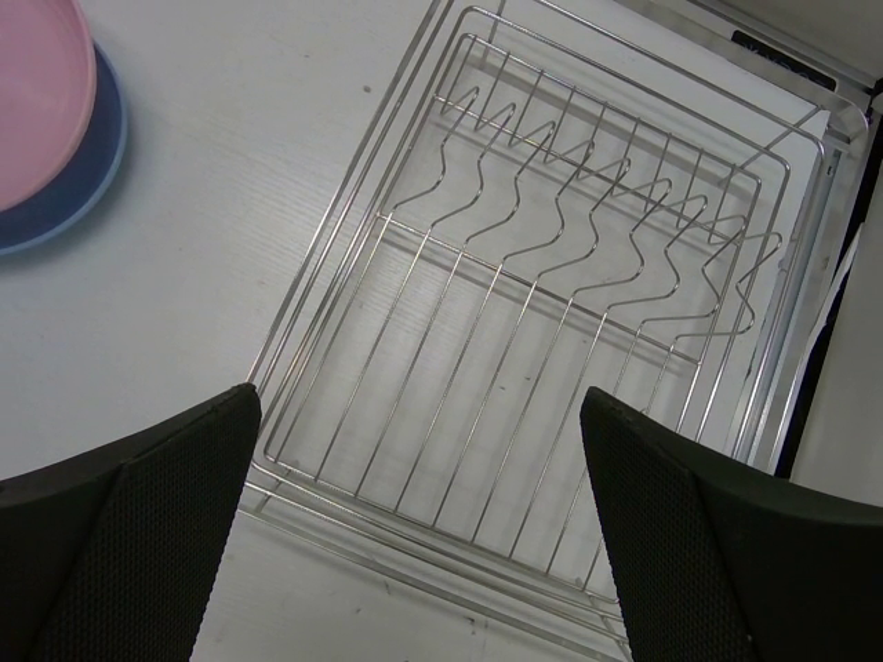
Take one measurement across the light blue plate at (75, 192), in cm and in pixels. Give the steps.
True size ≈ 13.3 cm
Edges: (27, 247), (119, 85)
Size in the image = sqrt((119 - 27)^2 + (247 - 85)^2) = 186 px
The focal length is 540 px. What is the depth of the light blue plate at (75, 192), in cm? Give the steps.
Distance = focal length * true size / size in the image = 540 * 13.3 / 186 = 38.6 cm
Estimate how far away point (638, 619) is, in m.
0.11
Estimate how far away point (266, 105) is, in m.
0.43
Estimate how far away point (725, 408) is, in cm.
44.7
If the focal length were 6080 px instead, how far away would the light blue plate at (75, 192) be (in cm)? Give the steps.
Distance = focal length * true size / size in the image = 6080 * 13.3 / 186 = 434.8 cm
